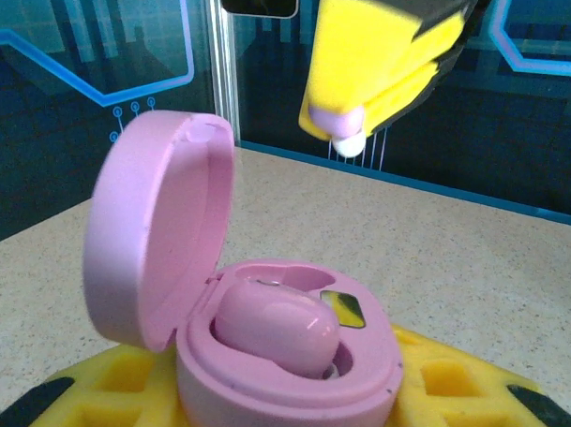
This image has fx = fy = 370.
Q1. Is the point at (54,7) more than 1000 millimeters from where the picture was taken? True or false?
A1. false

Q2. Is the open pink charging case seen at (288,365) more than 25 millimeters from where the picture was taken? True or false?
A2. true

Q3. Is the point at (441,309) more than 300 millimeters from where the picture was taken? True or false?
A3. true

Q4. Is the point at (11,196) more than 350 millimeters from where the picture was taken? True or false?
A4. true

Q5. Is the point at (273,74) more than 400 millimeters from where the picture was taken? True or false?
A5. true

